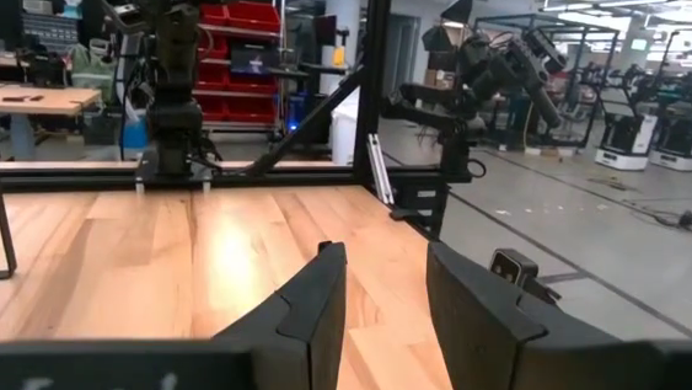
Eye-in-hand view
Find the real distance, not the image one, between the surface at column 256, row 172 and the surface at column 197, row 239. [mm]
~241 millimetres
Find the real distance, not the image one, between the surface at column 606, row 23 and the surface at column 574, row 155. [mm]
~1624 millimetres
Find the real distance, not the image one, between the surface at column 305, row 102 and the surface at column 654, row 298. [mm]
~3356 millimetres
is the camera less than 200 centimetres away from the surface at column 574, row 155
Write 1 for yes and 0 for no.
0
